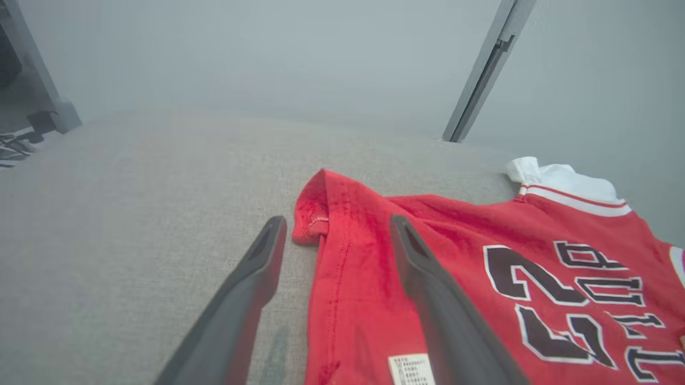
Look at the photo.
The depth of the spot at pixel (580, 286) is 21.3 cm.
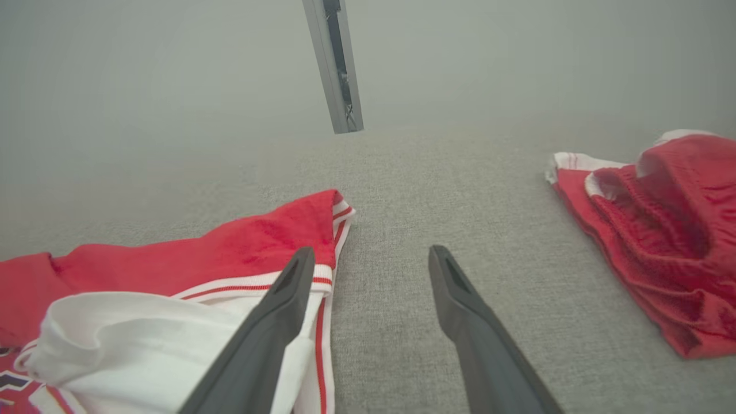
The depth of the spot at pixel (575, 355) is 13.2 cm.
